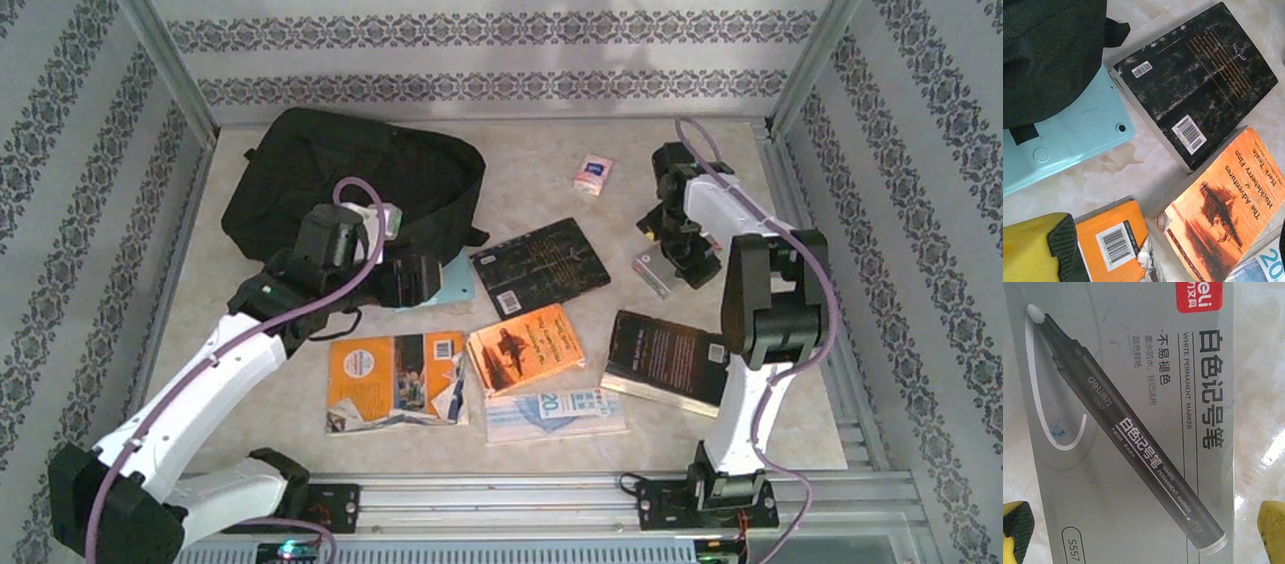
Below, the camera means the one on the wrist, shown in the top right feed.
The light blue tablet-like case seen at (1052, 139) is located 18.5 centimetres from the end effector's fingertips.
